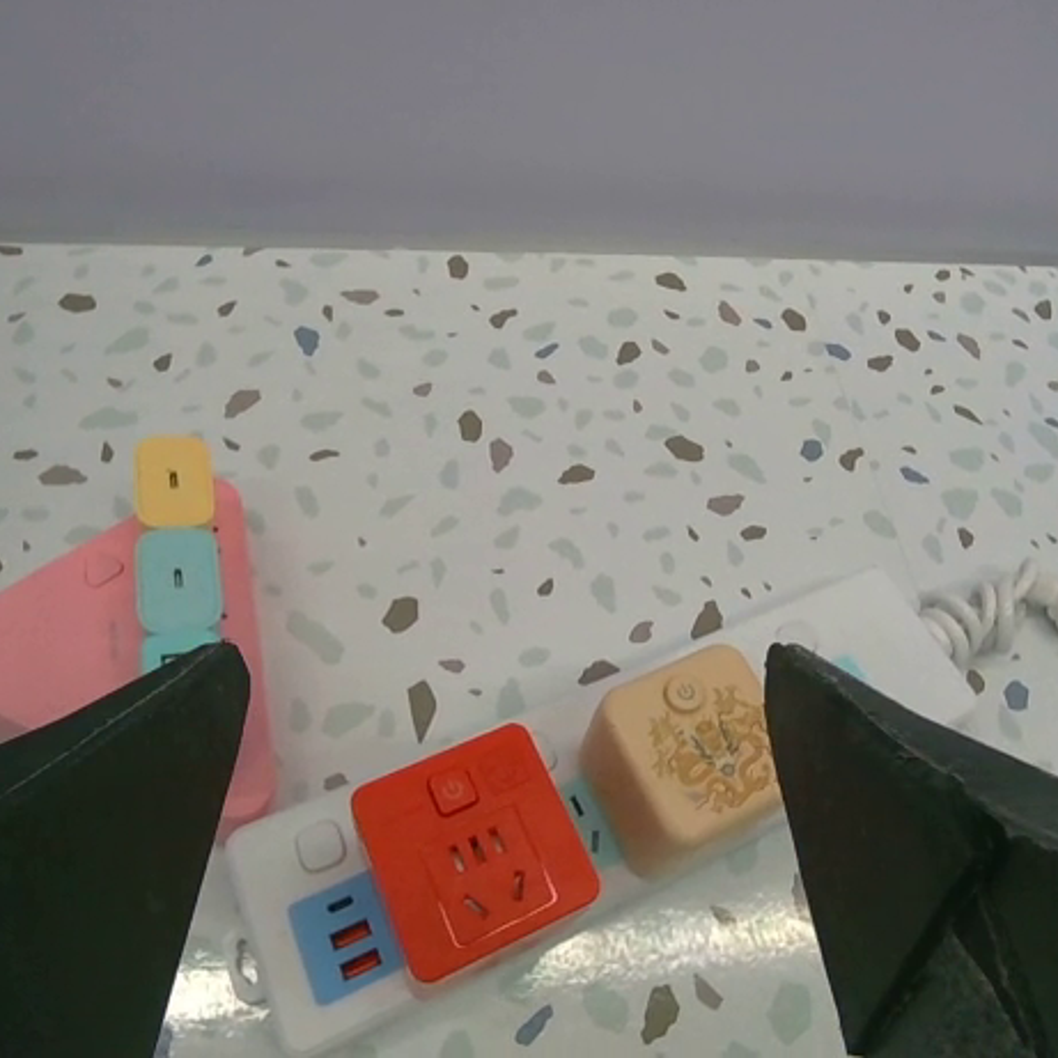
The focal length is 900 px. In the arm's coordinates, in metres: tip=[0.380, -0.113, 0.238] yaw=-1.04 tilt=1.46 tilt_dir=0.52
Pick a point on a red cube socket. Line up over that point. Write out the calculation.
Red cube socket: pixel (478, 857)
Going straight down, the gripper lands at: (468, 867)
Error right in the picture ≈ 0.003 m
Error up in the picture ≈ 0.003 m
Picture right, in the arm's axes = (cos(yaw), sin(yaw)) = (cos(-1.04), sin(-1.04)) = (0.506, -0.862)
Picture up, in the arm's axes = (-sin(yaw), cos(yaw)) = (0.862, 0.506)
Move = error right × picture right + error up × picture up = 0.003 × (0.506, -0.862) + 0.003 × (0.862, 0.506) = (0.004, -0.001) m
New position = tip + move = (0.380, -0.113) + (0.004, -0.001) = (0.384, -0.114) m
Distance to move = √(0.004² + (-0.001)²) = 0.004 m
Lined up before the move (within 0.02 m)? 0.004 < 0.02, so yes
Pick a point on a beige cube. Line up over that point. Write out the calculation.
Beige cube: pixel (678, 765)
Going straight down, the gripper lands at: (468, 867)
Error right in the picture ≈ 0.065 m
Error up in the picture ≈ 0.033 m
Picture right, in the arm's axes = (cos(yaw), sin(yaw)) = (cos(-1.04), sin(-1.04)) = (0.506, -0.862)
Picture up, in the arm's axes = (-sin(yaw), cos(yaw)) = (0.862, 0.506)
Move = error right × picture right + error up × picture up = 0.065 × (0.506, -0.862) + 0.033 × (0.862, 0.506) = (0.061, -0.039) m
New position = tip + move = (0.380, -0.113) + (0.061, -0.039) = (0.441, -0.152) m
Distance to move = √(0.061² + (-0.039)²) = 0.072 m
Lined up before the move (within 0.02 m)? 0.072 ≥ 0.02, so no
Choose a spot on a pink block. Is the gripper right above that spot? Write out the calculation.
Pink block: pixel (40, 650)
Going straight down, the gripper lands at: (468, 867)
Error right in the picture ≈ -0.157 m
Error up in the picture ≈ 0.080 m
Picture right, in the arm's axes = (cos(yaw), sin(yaw)) = (cos(-1.04), sin(-1.04)) = (0.506, -0.862)
Picture up, in the arm's axes = (-sin(yaw), cos(yaw)) = (0.862, 0.506)
Move = error right × picture right + error up × picture up = -0.157 × (0.506, -0.862) + 0.080 × (0.862, 0.506) = (-0.010, 0.176) m
New position = tip + move = (0.380, -0.113) + (-0.010, 0.176) = (0.370, 0.063) m
Distance to move = √((-0.010)² + 0.176²) = 0.176 m
Lined up (within 0.02 m)? 0.176 ≥ 0.02, so no
